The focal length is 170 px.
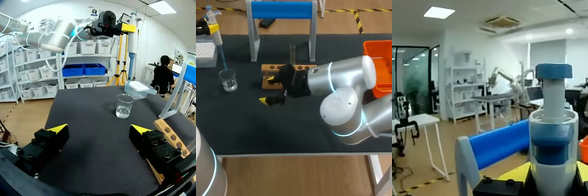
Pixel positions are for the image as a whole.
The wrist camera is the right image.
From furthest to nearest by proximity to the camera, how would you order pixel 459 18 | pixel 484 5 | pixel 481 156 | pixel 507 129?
pixel 459 18 → pixel 484 5 → pixel 507 129 → pixel 481 156

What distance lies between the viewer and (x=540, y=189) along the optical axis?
0.244 feet

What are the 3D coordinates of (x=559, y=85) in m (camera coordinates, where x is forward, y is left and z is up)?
(0.071, -0.030, 0.005)

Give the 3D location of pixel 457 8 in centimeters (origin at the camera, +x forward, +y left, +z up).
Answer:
(336.3, 83.6, 184.5)

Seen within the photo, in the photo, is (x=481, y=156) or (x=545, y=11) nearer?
(x=481, y=156)

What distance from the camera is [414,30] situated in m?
4.609

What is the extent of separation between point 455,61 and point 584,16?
3.656m

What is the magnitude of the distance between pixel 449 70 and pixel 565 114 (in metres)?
5.126

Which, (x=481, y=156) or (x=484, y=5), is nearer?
(x=481, y=156)

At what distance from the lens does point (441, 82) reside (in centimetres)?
509.5

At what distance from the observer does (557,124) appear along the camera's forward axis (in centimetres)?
7.0

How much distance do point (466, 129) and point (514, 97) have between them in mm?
1434

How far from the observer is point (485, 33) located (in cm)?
542.5

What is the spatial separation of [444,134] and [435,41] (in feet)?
10.771

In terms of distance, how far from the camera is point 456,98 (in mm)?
4850

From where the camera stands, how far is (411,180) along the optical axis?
188.7 centimetres

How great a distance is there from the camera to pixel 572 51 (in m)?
5.147
